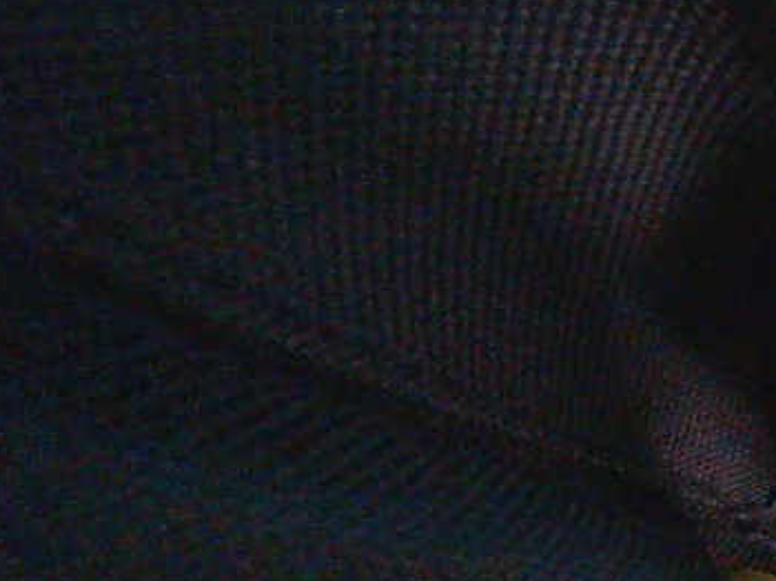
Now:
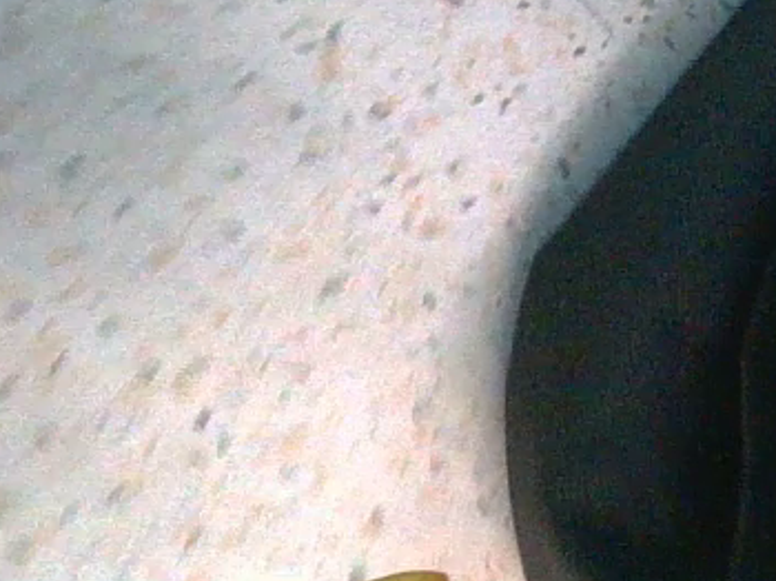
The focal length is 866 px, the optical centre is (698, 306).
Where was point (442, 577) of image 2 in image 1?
on the gripper
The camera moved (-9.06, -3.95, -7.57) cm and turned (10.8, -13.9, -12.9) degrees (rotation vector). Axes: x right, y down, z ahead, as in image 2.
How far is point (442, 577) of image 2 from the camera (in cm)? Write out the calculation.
Same point in image 1: it moves with the camera, so can't triangulate
Depth by eye ≈ 9.1 cm
